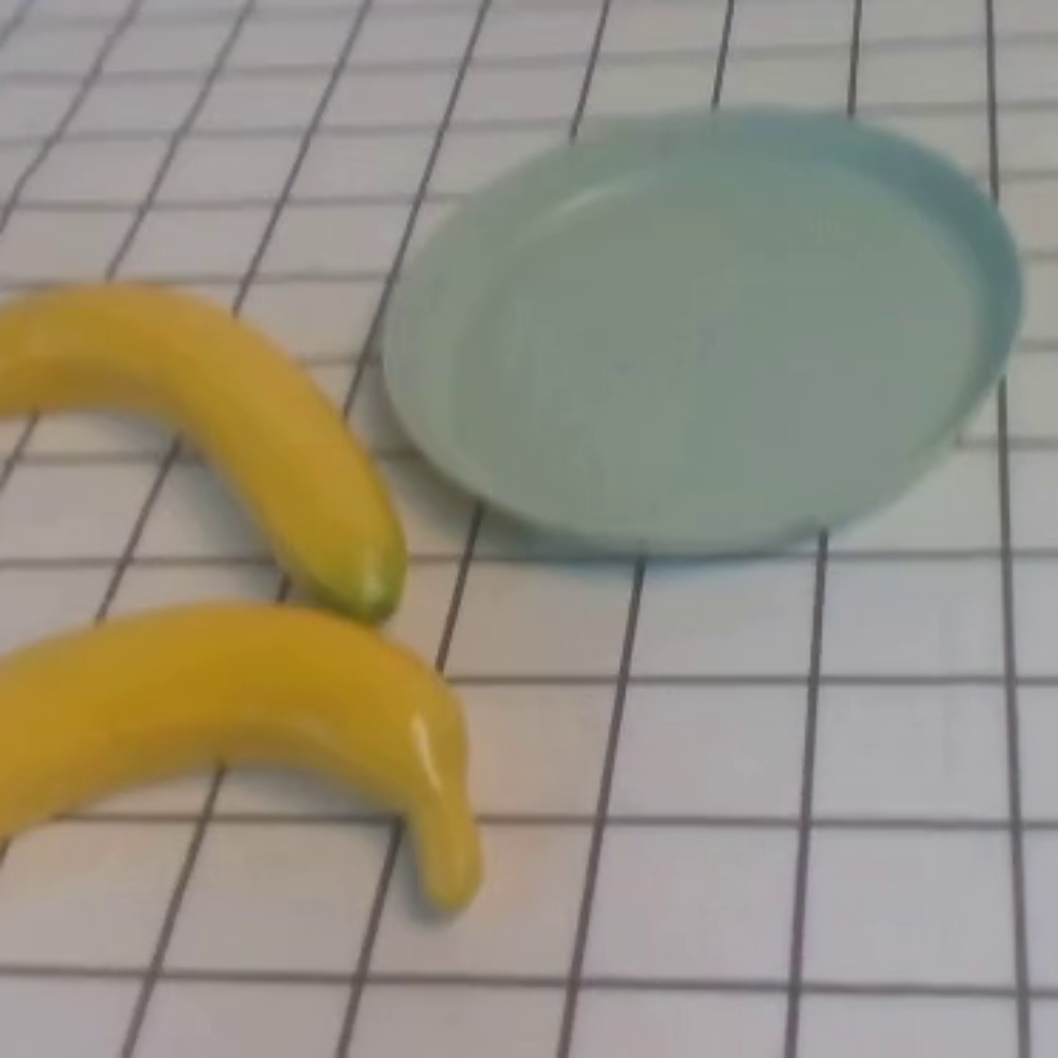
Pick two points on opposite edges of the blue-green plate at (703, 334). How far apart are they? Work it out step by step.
Physical size ≈ 17.8 cm
Edges: (388, 332), (1016, 332)
Size in pixels = 1016 - 388 = 628 px
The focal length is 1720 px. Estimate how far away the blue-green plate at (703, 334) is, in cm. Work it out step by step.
Distance from the camera = focal length · physical size / size in pixels = 1720 · 17.8 / 628 = 48.8 cm
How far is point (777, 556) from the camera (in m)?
0.44
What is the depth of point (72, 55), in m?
0.64
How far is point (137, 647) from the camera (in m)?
0.41
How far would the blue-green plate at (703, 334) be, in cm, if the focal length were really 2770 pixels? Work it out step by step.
Distance from the camera = focal length · physical size / size in pixels = 2770 · 17.8 / 628 = 78.5 cm
